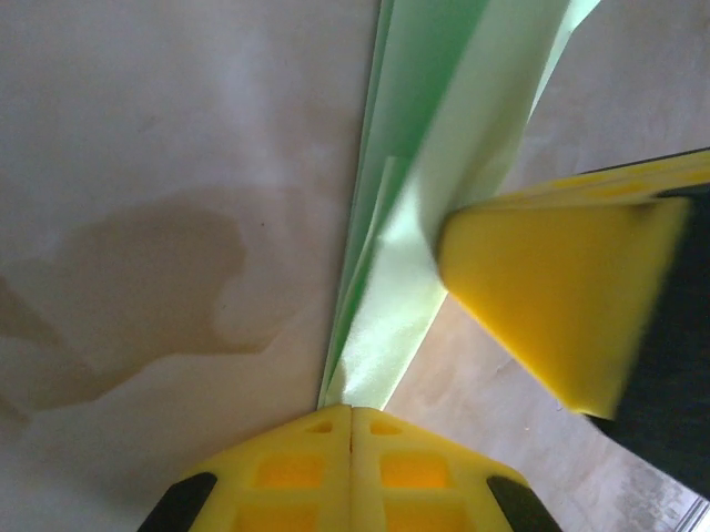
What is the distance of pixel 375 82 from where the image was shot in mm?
78

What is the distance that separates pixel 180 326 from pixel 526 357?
0.055 meters

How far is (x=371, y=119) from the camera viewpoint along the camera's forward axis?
0.079 meters

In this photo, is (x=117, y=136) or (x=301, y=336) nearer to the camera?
(x=117, y=136)

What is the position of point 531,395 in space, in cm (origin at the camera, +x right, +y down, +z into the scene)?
(6.3, 4.3, 14.8)

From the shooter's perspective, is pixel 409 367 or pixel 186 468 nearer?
pixel 186 468

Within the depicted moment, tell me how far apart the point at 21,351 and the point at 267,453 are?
0.124ft

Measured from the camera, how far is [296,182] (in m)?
0.074

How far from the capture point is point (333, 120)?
0.249ft

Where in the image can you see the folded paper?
(427, 166)

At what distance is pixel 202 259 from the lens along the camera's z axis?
6.7 cm

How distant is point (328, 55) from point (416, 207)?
3.1cm

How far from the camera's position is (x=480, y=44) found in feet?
0.271

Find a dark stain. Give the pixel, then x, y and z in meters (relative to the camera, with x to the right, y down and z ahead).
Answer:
[155,288], at (-0.028, 0.003, 0.064)

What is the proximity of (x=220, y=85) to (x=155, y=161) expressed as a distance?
1.4cm

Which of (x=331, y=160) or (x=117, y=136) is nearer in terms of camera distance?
(x=117, y=136)

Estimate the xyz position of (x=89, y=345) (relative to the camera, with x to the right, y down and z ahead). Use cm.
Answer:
(-3.6, 1.1, 6.0)

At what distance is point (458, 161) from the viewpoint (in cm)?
8.8

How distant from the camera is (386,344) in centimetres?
9.2
